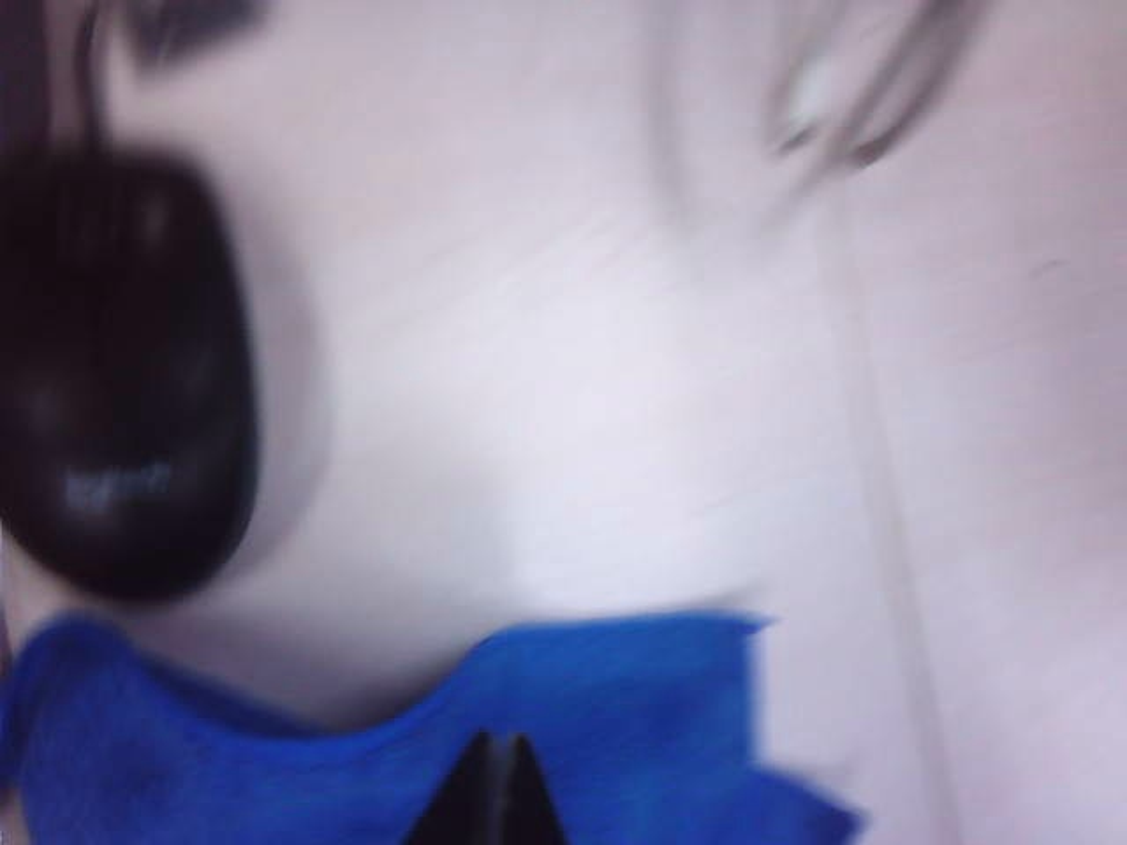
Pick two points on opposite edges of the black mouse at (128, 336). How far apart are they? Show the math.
Real span ≈ 10.3 cm
Opposite edges: (128, 152), (128, 599)
Span in pixels = 599 - 152 = 447 px
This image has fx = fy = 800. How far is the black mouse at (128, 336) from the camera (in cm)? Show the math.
Distance = focal length · real span / span in pixels = 800 · 10.3 / 447 = 18.4 cm
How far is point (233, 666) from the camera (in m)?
0.210
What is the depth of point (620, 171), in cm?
25.2
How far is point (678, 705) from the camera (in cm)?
24.6
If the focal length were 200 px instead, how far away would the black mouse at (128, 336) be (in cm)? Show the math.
Distance = focal length · real span / span in pixels = 200 · 10.3 / 447 = 4.6 cm
